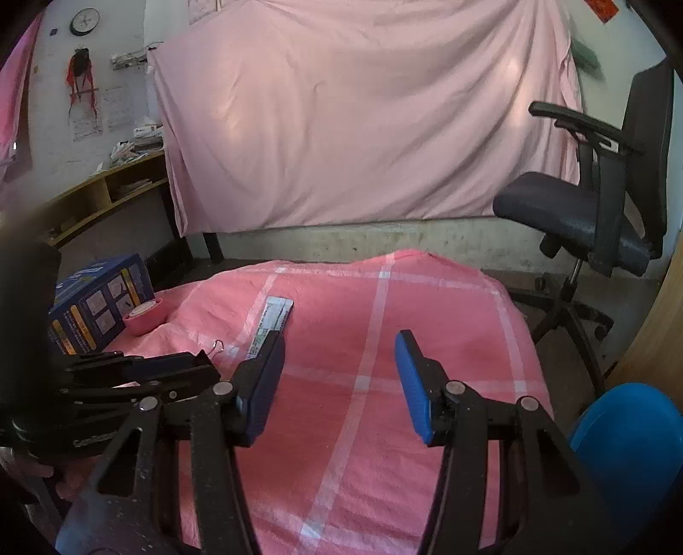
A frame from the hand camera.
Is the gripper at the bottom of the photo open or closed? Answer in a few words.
It is open.
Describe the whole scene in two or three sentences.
A dark gripper with blue pads reaches over a surface covered by a pink cloth with white stripes, with a dark blue box, a small pink round object and a flat pale item on its left side. Behind it, a large plain pink sheet hangs across the wall, with a wooden shelf to the left and a black office chair to the right. A blue rounded object sits in the lower right corner.
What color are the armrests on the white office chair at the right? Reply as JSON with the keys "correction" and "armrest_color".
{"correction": "The office chair is black, not white.", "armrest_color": "black"}
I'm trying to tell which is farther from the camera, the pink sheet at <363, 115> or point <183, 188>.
point <183, 188>
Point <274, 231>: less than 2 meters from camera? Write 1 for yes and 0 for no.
1
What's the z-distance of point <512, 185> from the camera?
approx. 0.542 meters
